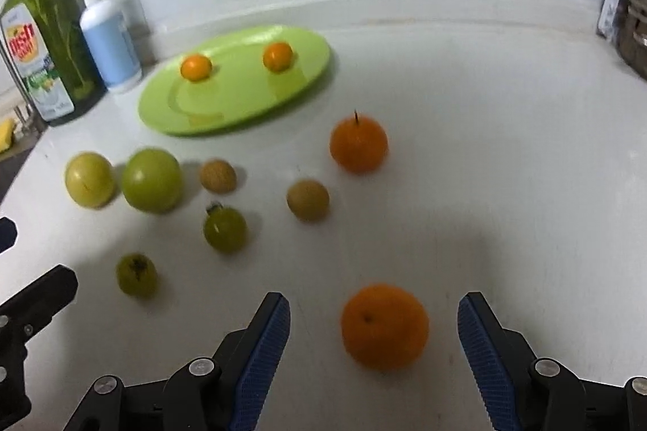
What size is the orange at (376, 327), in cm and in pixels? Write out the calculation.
True size ~ 4.0 cm
Edge pixels: (341, 327), (428, 327)
Size in pixels = 428 - 341 = 87 px
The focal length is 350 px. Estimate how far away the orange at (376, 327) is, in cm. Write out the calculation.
Depth = focal length * true size / size in pixels = 350 * 4.0 / 87 = 16.1 cm
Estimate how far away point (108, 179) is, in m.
0.24
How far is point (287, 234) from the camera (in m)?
0.23
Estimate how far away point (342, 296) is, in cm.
19.6
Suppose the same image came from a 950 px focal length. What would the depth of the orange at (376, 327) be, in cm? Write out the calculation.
Depth = focal length * true size / size in pixels = 950 * 4.0 / 87 = 43.7 cm
